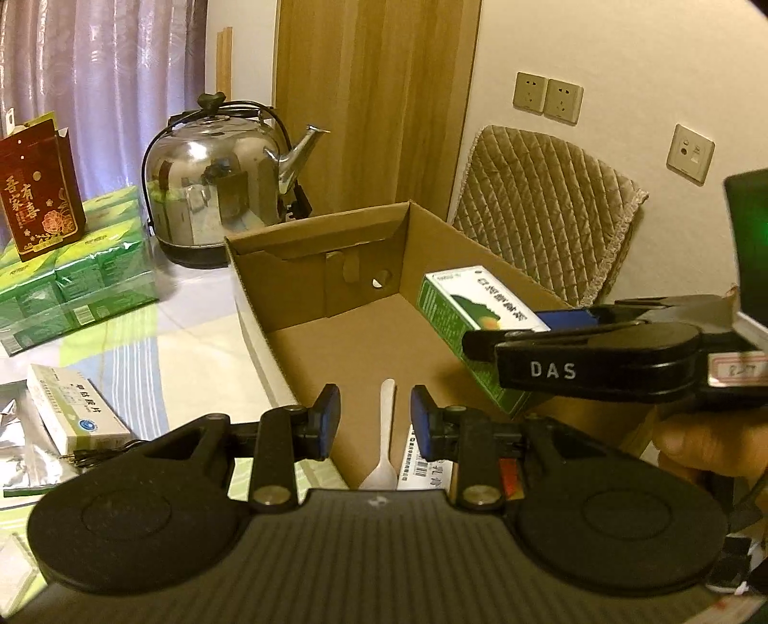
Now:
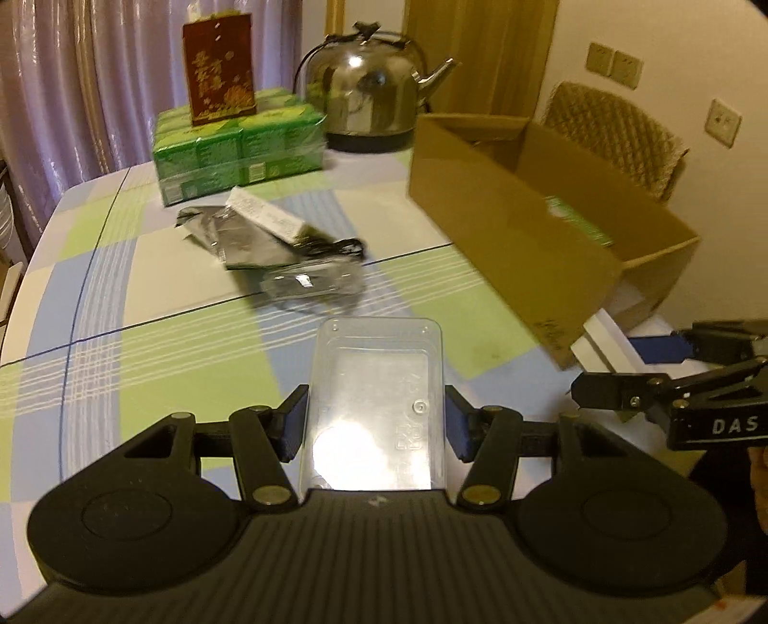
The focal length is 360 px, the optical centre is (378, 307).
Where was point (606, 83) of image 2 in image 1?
[539, 122]
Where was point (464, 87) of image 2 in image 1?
[360, 150]
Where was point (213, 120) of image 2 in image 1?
[39, 253]
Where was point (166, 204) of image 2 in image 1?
[9, 354]
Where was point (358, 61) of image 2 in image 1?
[201, 149]
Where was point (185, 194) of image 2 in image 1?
[22, 344]
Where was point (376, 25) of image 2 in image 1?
[220, 98]
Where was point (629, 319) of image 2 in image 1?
hidden
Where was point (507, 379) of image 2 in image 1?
out of view
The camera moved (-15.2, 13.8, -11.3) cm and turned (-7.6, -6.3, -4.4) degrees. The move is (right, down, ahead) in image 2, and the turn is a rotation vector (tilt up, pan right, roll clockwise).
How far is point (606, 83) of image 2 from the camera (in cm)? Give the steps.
Match in image 1: (539, 122)
Lens distortion: too large to triangulate
Depth by eye ≈ 68.2 cm
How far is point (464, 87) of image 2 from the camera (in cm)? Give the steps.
Match in image 1: (360, 150)
Lens distortion: too large to triangulate
Depth by eye ≈ 77.3 cm
